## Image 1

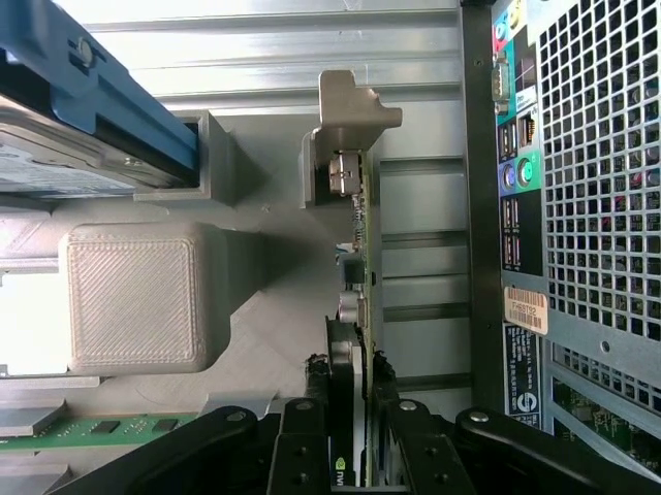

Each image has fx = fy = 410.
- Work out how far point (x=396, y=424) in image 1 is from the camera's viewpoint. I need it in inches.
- around 3.8 in
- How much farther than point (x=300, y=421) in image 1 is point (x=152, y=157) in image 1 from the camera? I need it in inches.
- around 1.5 in
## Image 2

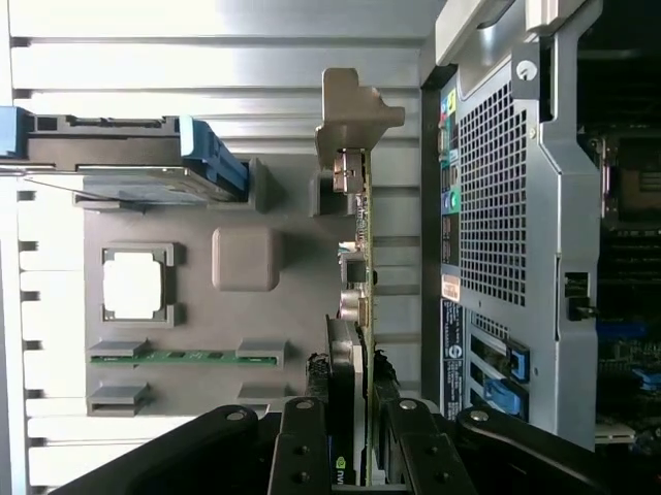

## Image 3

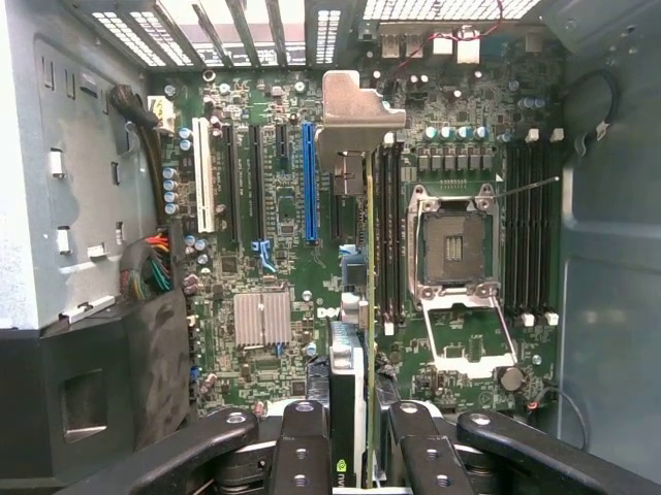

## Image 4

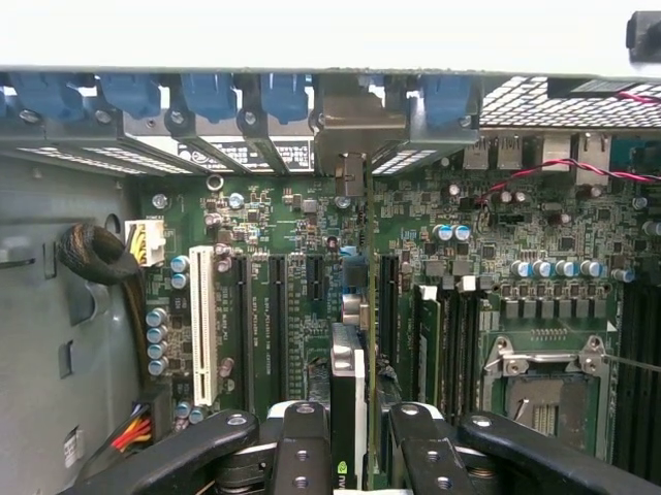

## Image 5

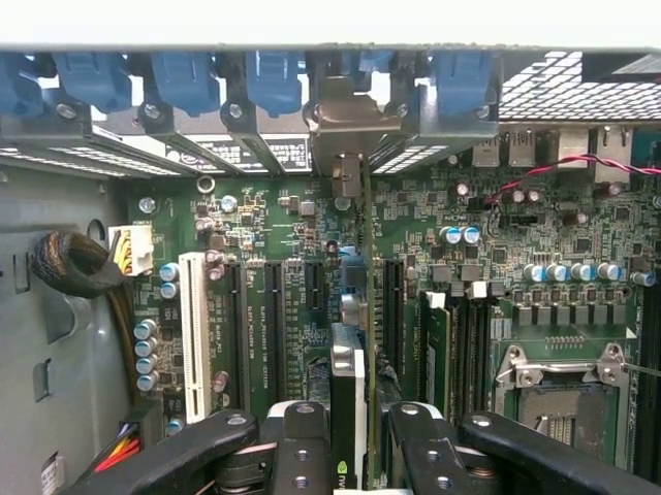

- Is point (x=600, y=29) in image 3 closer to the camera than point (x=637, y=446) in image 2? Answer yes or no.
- yes
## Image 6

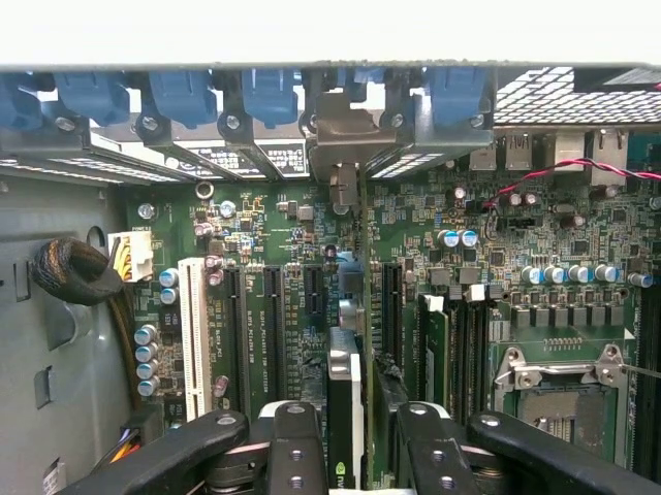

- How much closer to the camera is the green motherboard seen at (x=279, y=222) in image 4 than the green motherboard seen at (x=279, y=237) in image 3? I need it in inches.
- 4.0 in
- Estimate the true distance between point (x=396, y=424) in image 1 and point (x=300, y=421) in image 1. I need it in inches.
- around 0.9 in
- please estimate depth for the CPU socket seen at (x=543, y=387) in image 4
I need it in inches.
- around 9.3 in
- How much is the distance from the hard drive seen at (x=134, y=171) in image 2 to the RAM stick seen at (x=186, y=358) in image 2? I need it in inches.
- around 6.8 in
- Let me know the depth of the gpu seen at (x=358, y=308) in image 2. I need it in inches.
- around 6.2 in
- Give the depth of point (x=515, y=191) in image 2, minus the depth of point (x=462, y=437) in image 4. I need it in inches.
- 4.0 in
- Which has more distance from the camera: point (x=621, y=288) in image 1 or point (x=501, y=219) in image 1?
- point (x=501, y=219) in image 1
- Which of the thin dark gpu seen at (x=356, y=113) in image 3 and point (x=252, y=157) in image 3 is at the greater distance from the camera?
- point (x=252, y=157) in image 3
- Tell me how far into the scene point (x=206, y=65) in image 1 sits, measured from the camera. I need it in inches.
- around 8.5 in
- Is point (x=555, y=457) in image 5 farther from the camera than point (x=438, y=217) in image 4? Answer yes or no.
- no
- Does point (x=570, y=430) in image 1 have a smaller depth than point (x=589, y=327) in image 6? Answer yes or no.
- yes
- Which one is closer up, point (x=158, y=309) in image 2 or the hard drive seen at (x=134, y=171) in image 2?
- the hard drive seen at (x=134, y=171) in image 2
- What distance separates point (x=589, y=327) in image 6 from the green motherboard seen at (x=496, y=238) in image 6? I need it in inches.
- around 2.9 in
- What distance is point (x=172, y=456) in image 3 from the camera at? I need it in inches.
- around 3.3 in
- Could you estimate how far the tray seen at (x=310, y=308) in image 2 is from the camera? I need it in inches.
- around 12.8 in
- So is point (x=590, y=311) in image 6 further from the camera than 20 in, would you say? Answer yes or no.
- no
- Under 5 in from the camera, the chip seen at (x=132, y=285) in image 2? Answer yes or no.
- no
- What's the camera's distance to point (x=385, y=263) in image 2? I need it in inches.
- around 13.0 in
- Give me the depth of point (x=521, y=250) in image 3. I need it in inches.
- around 13.2 in
